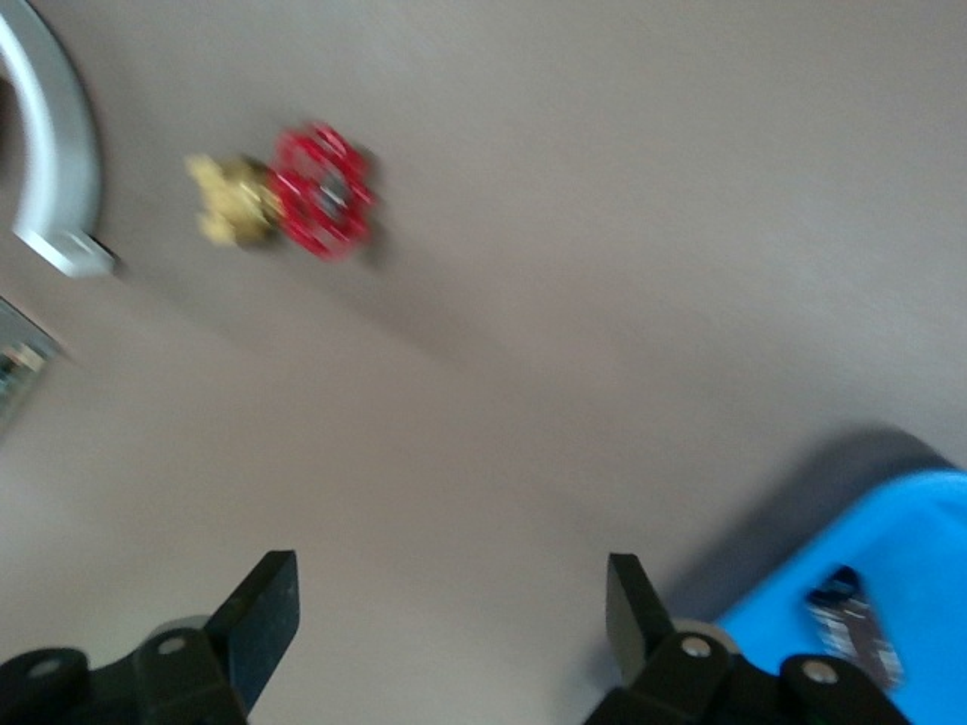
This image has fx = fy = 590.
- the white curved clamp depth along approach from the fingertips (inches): 4.3
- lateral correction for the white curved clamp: left
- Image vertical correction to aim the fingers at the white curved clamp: up
